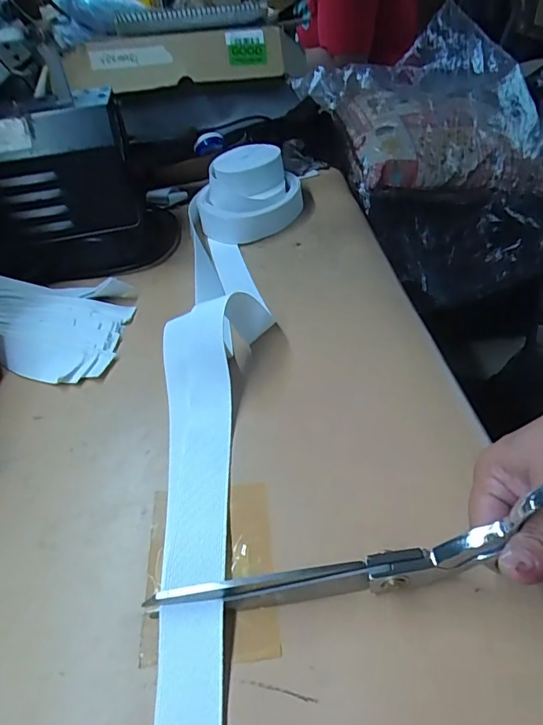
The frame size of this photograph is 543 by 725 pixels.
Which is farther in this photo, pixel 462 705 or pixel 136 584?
pixel 136 584

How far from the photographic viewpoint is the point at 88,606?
263 mm

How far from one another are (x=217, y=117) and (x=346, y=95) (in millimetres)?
220

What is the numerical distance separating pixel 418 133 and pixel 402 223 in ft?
0.386

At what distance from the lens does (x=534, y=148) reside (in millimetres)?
666

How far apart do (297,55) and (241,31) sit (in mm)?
87

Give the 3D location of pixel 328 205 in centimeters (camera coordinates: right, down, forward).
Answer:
(7.1, -19.4, 59.3)

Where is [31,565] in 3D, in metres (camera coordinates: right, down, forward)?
(-0.141, 0.119, 0.281)

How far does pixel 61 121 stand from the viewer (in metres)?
0.443

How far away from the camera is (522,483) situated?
0.775ft

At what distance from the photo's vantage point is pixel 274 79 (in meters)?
0.634

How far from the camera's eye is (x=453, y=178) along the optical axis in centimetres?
64.7

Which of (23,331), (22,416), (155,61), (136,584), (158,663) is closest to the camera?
(158,663)

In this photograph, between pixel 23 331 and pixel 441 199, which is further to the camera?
pixel 441 199

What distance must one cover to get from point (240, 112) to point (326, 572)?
589 millimetres

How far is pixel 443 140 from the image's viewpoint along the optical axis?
2.099ft

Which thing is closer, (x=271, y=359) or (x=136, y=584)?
(x=136, y=584)

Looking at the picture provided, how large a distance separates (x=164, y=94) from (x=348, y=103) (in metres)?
0.272

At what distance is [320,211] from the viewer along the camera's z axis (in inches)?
23.12

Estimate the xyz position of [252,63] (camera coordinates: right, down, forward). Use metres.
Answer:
(-0.025, -0.389, 0.623)

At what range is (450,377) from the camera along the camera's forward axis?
371 mm

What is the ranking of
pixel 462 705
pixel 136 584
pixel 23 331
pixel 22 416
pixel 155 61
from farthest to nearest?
pixel 155 61 → pixel 23 331 → pixel 22 416 → pixel 136 584 → pixel 462 705

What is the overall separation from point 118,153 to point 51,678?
43.6 centimetres
